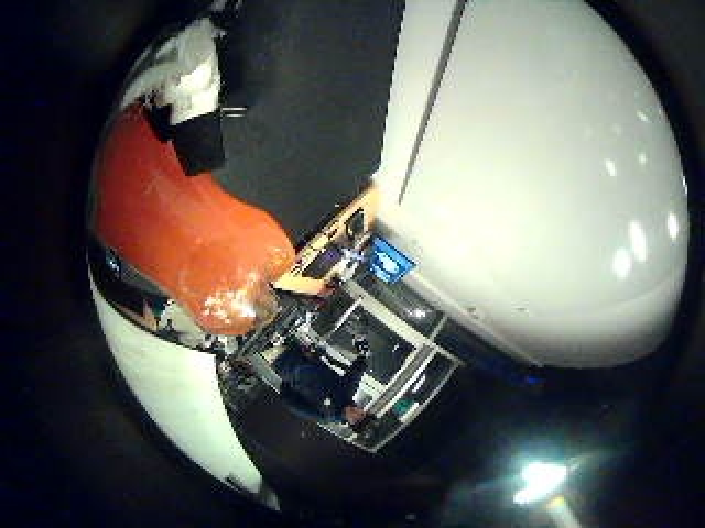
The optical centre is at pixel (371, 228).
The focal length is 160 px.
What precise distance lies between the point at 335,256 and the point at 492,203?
0.951 m

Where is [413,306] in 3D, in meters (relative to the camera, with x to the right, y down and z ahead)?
(0.466, 1.368, 2.419)

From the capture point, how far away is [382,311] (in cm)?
201.5

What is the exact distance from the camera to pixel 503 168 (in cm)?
47.5

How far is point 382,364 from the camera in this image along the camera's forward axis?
267.0cm

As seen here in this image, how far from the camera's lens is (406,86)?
477 mm

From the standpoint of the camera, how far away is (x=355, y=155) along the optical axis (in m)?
0.594

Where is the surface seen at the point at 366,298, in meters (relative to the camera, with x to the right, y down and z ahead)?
(-0.220, 1.033, 2.073)

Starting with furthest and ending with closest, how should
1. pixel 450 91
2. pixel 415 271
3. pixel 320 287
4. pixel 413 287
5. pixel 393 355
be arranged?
pixel 393 355, pixel 413 287, pixel 415 271, pixel 320 287, pixel 450 91

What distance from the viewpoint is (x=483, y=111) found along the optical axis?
390 millimetres

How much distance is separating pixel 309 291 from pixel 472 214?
1.123m

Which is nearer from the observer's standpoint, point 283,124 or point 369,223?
point 283,124

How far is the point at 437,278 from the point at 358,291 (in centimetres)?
115.0

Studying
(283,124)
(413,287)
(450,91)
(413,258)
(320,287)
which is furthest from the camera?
(413,287)

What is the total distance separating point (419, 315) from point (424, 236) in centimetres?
192.6

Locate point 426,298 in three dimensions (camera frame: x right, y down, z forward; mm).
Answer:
(556, 1015, 2009)

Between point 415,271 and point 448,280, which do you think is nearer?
point 448,280

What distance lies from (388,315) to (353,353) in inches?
49.71

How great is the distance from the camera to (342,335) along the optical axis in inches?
97.42

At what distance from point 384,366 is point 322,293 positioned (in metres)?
2.683

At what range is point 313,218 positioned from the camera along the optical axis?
61.1cm

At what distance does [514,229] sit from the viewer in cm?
60.0

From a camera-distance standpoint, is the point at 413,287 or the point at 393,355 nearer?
the point at 413,287
